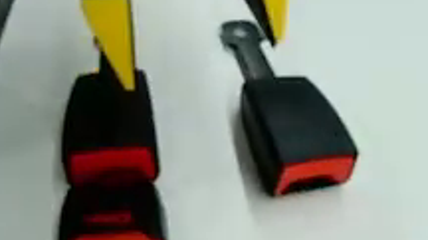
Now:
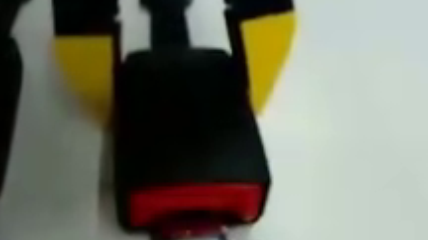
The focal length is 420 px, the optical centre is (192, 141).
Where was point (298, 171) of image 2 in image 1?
hidden
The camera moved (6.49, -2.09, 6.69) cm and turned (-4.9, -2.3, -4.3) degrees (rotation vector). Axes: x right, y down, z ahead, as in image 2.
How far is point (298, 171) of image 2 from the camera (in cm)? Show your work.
Same point in image 1: hidden, so can't triangulate
Depth by eye ≈ 16.6 cm
